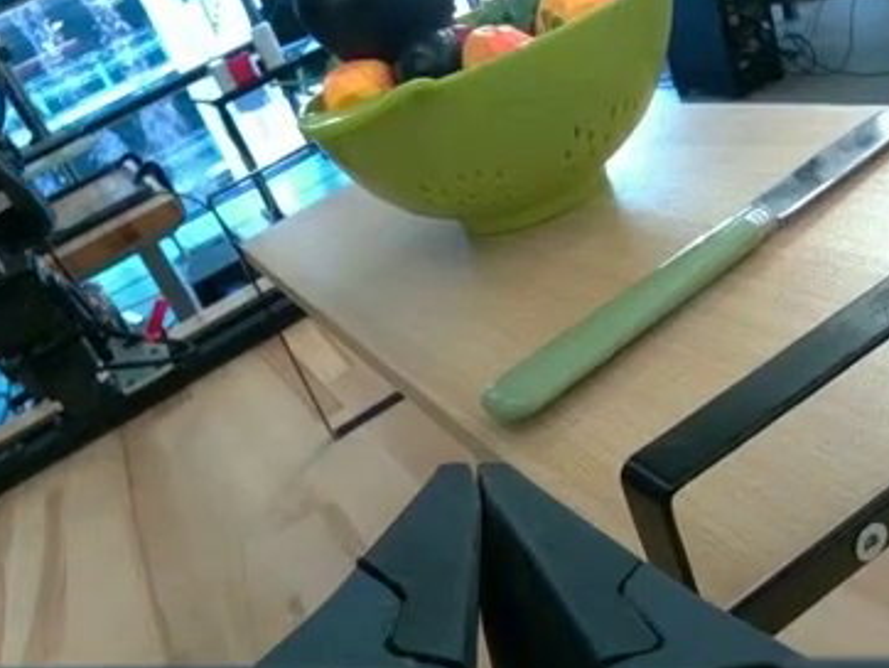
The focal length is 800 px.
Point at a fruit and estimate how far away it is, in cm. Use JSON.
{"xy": [359, 79], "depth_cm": 27.6}
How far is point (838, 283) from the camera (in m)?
0.20
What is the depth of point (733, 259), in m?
0.23
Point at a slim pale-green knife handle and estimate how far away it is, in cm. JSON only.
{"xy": [590, 342], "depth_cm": 20.7}
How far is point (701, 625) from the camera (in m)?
0.07
